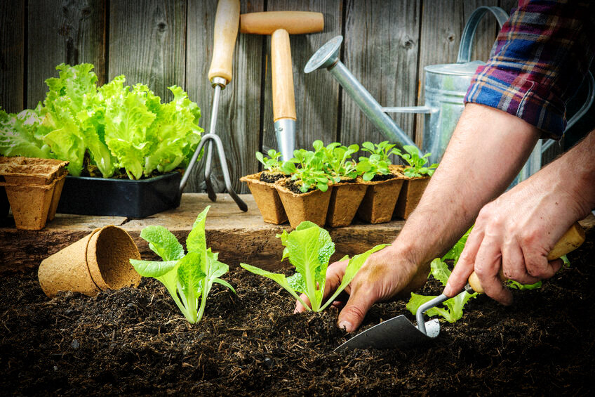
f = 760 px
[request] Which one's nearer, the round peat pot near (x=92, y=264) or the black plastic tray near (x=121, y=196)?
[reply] round peat pot
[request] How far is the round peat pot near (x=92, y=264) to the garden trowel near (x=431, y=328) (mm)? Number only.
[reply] 406
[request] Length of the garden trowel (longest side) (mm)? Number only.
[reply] 293
